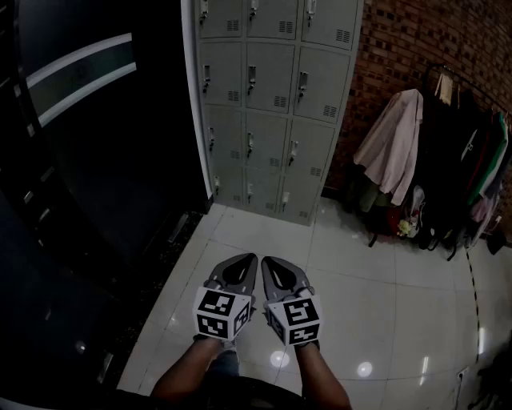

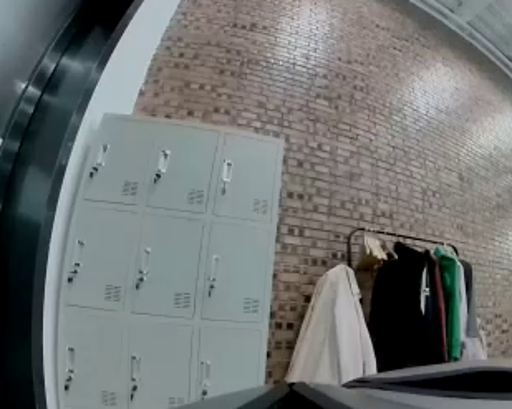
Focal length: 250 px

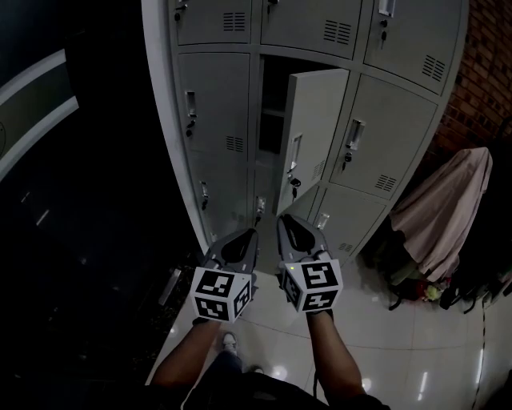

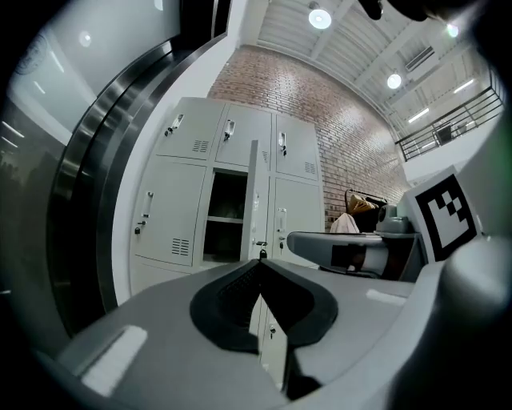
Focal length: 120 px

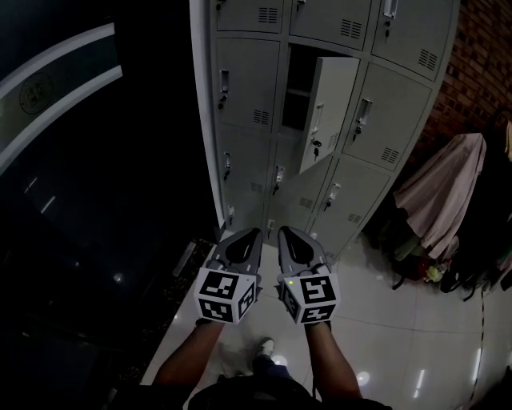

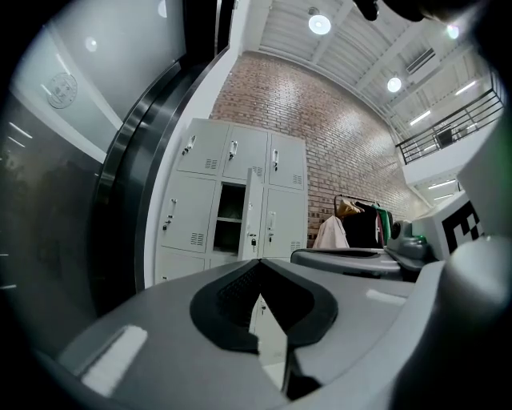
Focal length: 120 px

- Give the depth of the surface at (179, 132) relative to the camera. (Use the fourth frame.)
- It's 48.6 cm away.
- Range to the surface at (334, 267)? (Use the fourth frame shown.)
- Somewhere near 8.8 cm.
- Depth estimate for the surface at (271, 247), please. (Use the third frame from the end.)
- Roughly 49.3 cm from the viewpoint.
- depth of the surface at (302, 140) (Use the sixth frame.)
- 89.2 cm or so.
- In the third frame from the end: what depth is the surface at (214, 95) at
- Roughly 105.8 cm.
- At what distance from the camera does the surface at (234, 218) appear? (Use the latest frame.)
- That's 71.7 cm.
